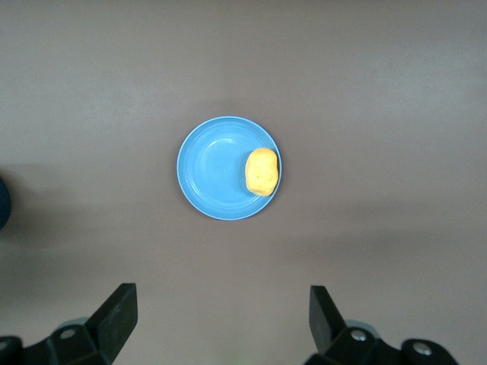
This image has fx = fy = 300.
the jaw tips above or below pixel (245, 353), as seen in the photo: Above
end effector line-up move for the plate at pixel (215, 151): Left 4.3 centimetres and up 7.4 centimetres
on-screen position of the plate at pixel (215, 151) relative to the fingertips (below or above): Above
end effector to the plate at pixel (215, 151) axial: 42.4 centimetres
